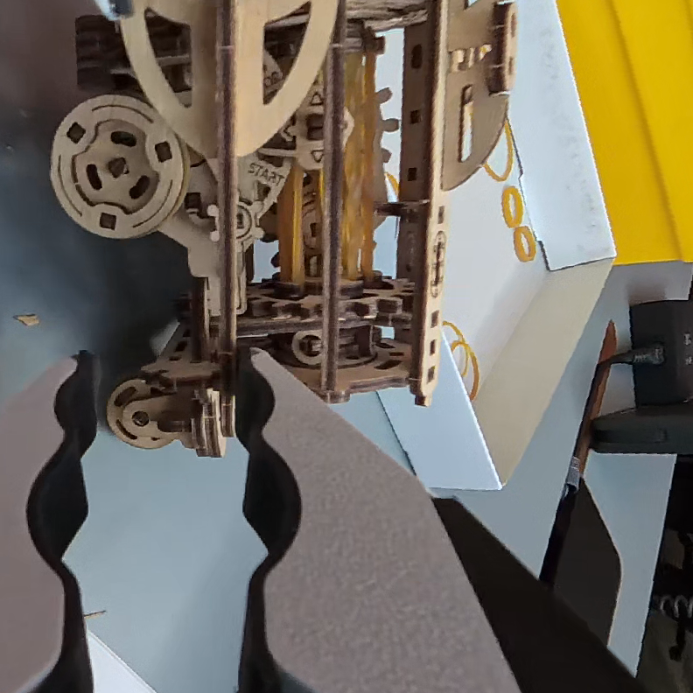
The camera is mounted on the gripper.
Taking the surface at [159, 443] as the reference, the surface at [646, 490] is farther away by 410 millimeters.
The nearer to the camera, of the surface at [605, 522] and the surface at [218, 681], is the surface at [218, 681].
As the crow flies, the surface at [653, 658] to the surface at [646, 490] is 3027 millimeters.
The z-distance from the camera to the surface at [572, 103] is 381 millimeters.
The distance between the camera and the surface at [653, 658] comes out to 3156 millimeters.
The direct distance between the surface at [475, 302] and the surface at [218, 681] works out to 217 millimeters.
Measured from the camera, the surface at [475, 302] is 354 millimeters away.
